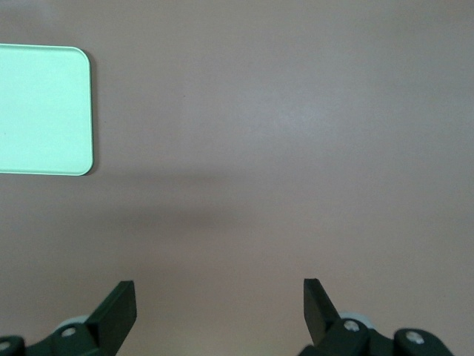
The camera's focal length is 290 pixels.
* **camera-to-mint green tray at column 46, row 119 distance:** 60.8 centimeters
